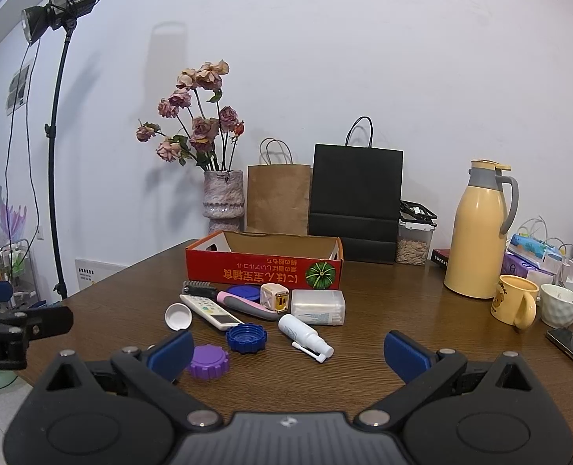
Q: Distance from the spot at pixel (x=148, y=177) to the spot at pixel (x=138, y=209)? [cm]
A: Roughly 14.0 centimeters in a straight line.
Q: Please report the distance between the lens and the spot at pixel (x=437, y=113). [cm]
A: Roughly 79.5 centimeters.
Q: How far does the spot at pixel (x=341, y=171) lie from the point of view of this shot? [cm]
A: That's 79.7 centimeters.
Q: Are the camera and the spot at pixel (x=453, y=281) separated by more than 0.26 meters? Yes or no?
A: Yes
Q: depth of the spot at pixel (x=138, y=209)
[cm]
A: Estimated at 108.2 centimeters.
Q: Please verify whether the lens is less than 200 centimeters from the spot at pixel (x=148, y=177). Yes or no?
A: Yes
